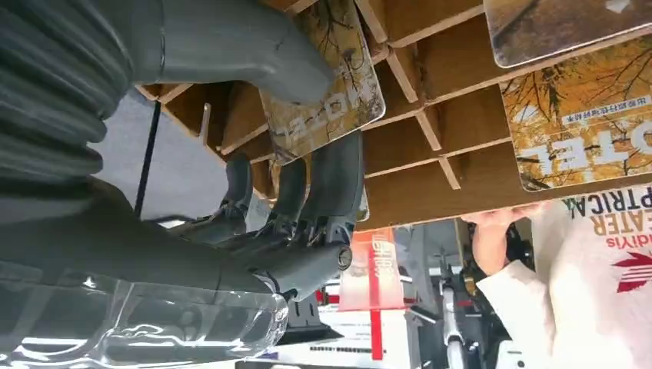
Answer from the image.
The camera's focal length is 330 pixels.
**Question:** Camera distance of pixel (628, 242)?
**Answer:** ~68.0 cm

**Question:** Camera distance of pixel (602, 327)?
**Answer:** ~66.6 cm

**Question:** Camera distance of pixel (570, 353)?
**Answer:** ~68.9 cm

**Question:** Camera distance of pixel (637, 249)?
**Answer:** ~67.2 cm

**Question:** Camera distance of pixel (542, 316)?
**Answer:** ~72.7 cm

